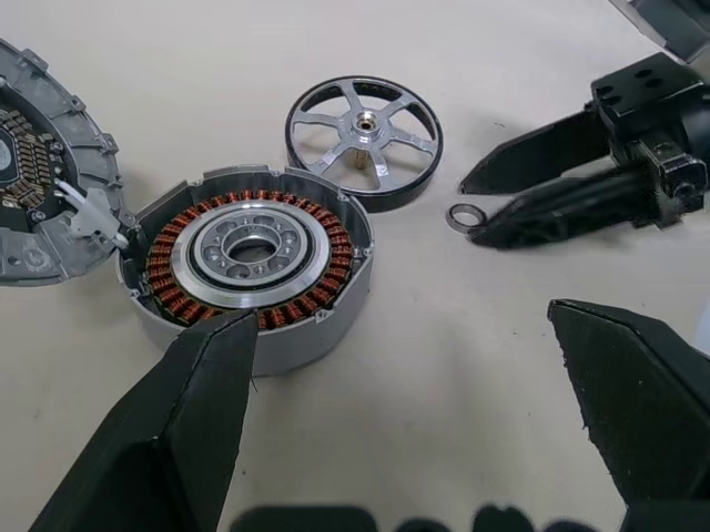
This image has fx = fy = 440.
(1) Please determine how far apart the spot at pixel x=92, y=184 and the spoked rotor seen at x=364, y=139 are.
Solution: Estimated: 4.6 inches.
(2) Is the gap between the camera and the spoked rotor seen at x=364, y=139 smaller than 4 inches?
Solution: no
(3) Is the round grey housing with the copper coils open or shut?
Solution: Open
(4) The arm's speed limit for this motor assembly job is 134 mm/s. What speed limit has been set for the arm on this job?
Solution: 134 mm/s
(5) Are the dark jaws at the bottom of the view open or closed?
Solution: The jaws are open, with a wide gap between them.
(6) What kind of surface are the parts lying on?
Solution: They are lying on a plain, pale, off-white surface.
